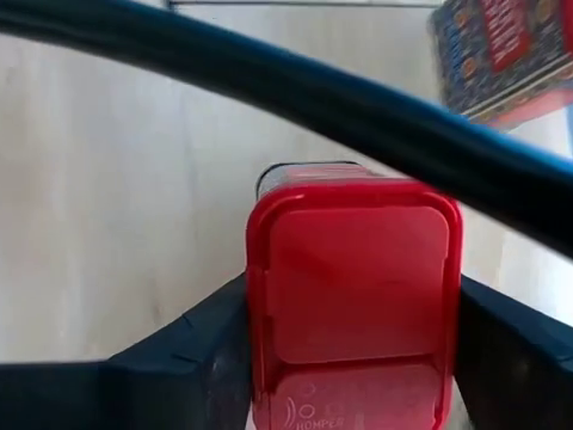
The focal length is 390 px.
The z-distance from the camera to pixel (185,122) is 215 mm.
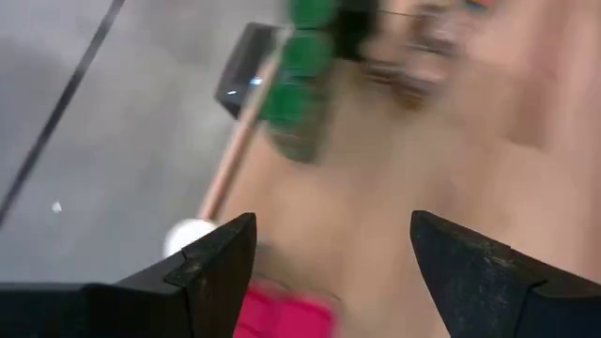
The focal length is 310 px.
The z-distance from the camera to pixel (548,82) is 351 mm.
